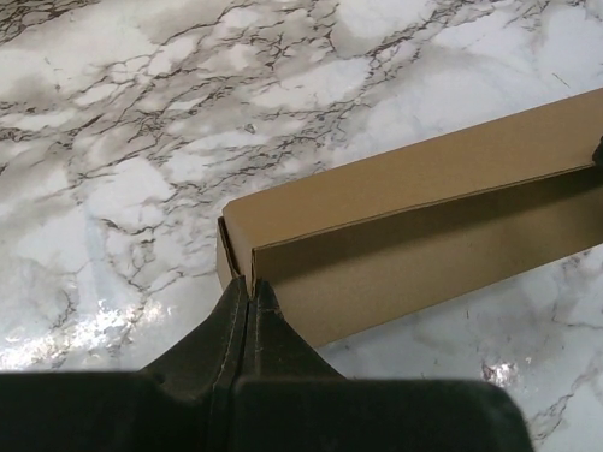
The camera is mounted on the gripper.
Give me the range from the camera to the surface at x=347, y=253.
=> 17.5cm from the camera.
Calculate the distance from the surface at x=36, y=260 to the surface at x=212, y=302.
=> 9.0cm or so.
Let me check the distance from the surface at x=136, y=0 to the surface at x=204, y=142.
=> Best guess: 9.8cm.
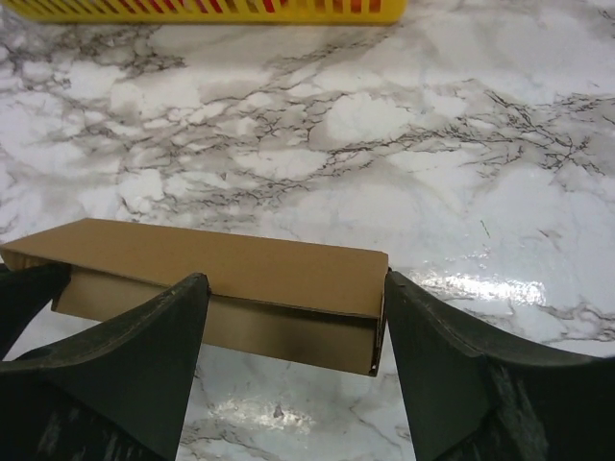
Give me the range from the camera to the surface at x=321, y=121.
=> 30.3cm from the camera.
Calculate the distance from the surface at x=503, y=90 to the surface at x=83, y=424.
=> 31.6cm or so.
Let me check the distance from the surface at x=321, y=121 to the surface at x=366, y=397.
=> Best guess: 20.7cm.
